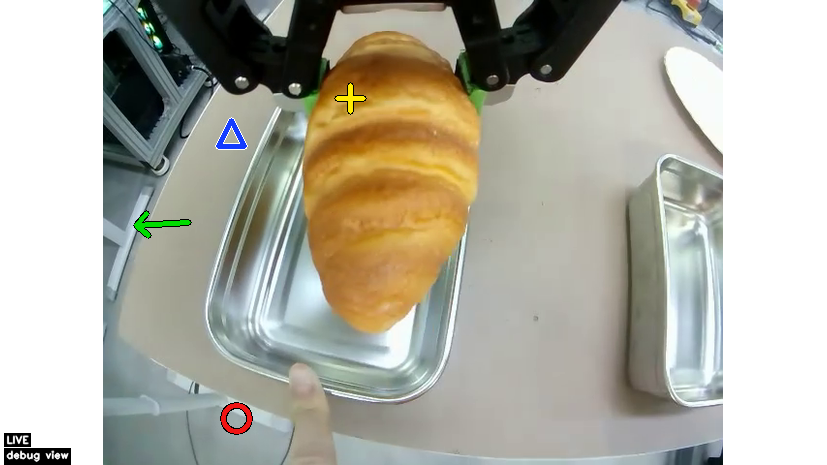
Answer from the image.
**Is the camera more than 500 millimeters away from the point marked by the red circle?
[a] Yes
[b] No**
[a]

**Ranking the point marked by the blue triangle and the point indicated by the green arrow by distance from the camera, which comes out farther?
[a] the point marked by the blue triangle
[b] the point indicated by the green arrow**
[b]

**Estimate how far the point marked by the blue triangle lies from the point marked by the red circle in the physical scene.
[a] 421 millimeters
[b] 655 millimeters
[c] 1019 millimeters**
[c]

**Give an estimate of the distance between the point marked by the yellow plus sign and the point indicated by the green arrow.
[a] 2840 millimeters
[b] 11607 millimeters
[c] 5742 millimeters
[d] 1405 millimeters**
[d]

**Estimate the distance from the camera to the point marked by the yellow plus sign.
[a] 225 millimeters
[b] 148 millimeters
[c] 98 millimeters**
[c]

